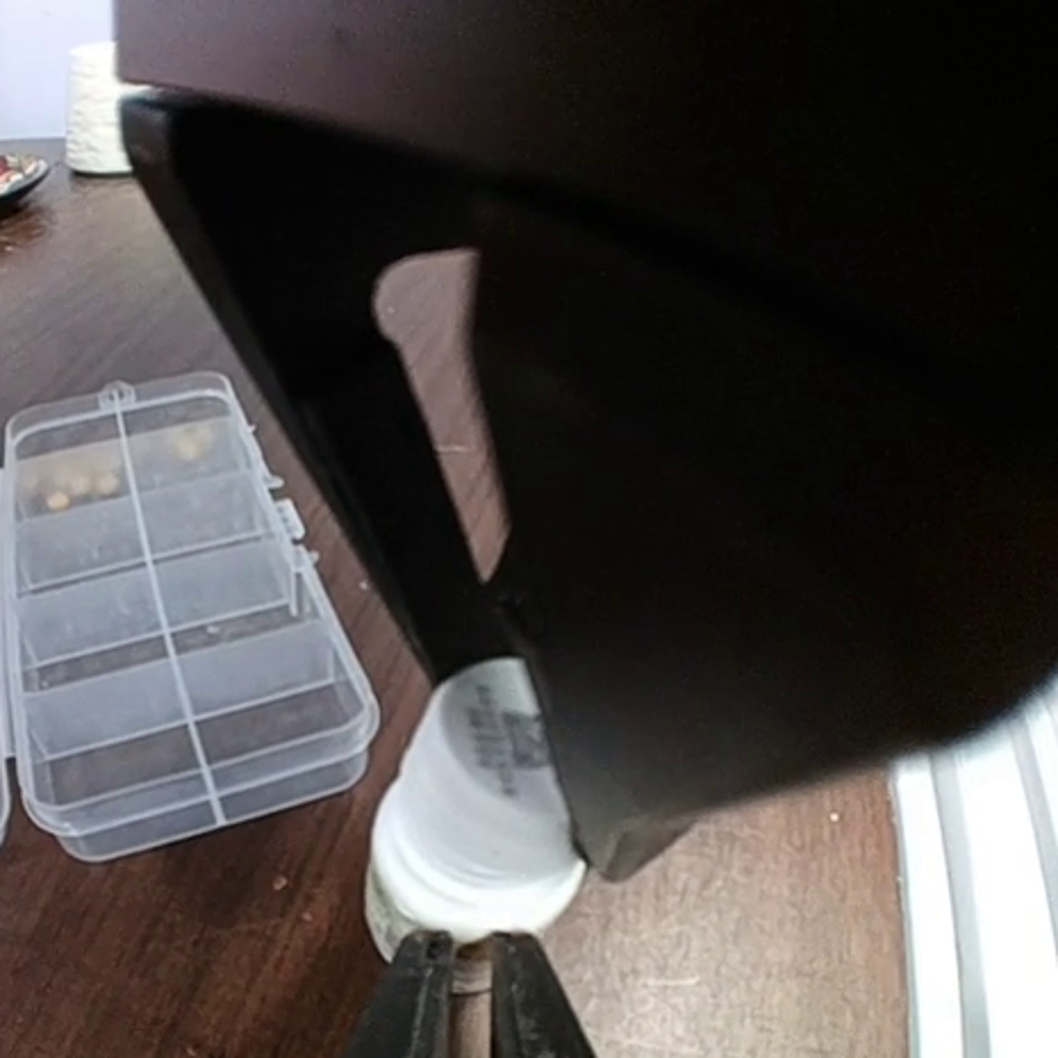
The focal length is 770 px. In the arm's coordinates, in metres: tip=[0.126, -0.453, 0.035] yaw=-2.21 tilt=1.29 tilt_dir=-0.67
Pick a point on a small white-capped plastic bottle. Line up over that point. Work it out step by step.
Small white-capped plastic bottle: at (476, 858)
Spot straight below the gripper: (471, 965)
Offset right in the image ≈ -0.002 m
Offset up in the image ≈ 0.006 m
Image right, in the arm's axes = (cos(yaw), sin(yaw)) = (cos(-2.21), sin(-2.21)) = (-0.597, -0.803)
Image up, in the arm's axes = (-sin(yaw), cos(yaw)) = (0.803, -0.597)
Move = offset right · image right + offset up · image up = -0.002 · (-0.597, -0.803) + 0.006 · (0.803, -0.597) = (0.006, -0.002) m
Goal = tip + move = (0.126, -0.453) + (0.006, -0.002) = (0.132, -0.455) m
Length of the move = √(0.006² + (-0.002)²) = 0.006 m
Lined up before the move (within 0.02 m)? 0.006 < 0.02, so yes
